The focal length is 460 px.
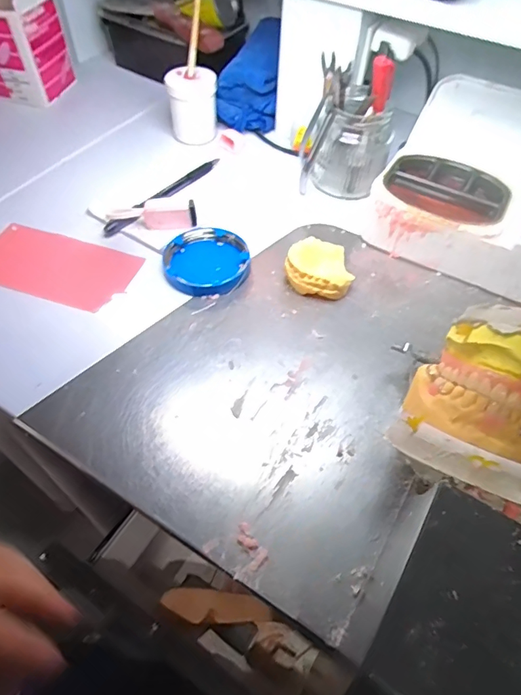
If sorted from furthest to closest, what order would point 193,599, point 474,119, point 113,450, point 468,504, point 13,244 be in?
1. point 474,119
2. point 13,244
3. point 193,599
4. point 113,450
5. point 468,504

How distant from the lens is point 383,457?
1.037 feet

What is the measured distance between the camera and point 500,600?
19.1 centimetres

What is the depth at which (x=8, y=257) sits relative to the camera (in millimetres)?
442

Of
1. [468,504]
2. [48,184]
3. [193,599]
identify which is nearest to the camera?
[468,504]

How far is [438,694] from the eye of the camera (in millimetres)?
175

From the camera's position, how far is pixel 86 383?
0.35 m

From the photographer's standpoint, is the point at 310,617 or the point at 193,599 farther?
the point at 193,599

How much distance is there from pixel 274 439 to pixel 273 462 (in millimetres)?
17

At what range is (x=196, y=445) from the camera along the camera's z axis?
0.32 metres

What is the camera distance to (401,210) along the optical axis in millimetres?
406

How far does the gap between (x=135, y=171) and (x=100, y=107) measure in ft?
0.53

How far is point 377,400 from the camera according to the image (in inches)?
13.51

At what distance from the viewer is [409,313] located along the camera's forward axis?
0.40m

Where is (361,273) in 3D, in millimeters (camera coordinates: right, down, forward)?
(95, -69, 425)

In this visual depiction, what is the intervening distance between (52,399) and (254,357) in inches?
6.17

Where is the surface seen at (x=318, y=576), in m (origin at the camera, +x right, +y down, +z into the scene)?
(0.035, 0.137, 0.274)

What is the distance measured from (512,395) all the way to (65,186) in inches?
21.74

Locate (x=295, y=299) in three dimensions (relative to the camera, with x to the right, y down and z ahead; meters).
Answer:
(0.031, -0.043, 0.403)

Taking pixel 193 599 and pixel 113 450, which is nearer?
pixel 113 450

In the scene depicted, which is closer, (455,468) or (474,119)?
(455,468)

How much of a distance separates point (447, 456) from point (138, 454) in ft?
0.66

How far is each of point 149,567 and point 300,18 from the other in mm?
564
